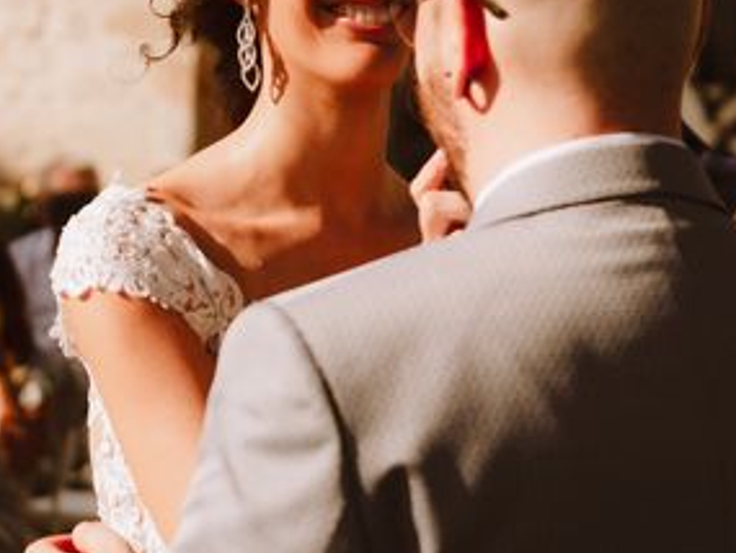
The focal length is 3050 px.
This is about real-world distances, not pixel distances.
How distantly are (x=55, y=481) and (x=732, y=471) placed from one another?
6.75 meters

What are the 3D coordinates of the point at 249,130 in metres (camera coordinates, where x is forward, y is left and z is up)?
(2.91, 0.11, 0.14)

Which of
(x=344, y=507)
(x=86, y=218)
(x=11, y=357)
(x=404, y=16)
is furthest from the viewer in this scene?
(x=11, y=357)

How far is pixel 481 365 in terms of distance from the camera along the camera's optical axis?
1.90 meters

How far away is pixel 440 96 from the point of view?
2.03 m

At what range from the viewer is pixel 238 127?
9.95 ft

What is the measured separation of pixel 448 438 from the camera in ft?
6.20

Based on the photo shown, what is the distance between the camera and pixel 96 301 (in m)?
2.64

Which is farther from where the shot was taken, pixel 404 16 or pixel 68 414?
pixel 68 414

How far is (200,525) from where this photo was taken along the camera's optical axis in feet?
6.34

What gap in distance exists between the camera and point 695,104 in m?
17.0

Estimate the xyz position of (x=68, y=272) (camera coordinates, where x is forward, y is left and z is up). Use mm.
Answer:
(2659, 260, 3)

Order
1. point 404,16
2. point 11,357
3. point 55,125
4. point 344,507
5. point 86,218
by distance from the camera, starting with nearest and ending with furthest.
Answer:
point 344,507
point 404,16
point 86,218
point 11,357
point 55,125

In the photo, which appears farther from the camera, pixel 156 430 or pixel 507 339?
pixel 156 430

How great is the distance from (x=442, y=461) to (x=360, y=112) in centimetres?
105

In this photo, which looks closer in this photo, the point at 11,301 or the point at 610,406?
the point at 610,406

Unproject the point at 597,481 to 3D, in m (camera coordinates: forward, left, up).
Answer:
(1.91, -0.14, -0.13)

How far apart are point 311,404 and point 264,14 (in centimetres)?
101

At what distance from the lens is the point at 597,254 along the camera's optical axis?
6.41ft

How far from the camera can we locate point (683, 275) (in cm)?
197

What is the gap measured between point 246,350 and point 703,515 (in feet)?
1.02

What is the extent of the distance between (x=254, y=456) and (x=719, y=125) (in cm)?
1487

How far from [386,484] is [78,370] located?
23.6 feet
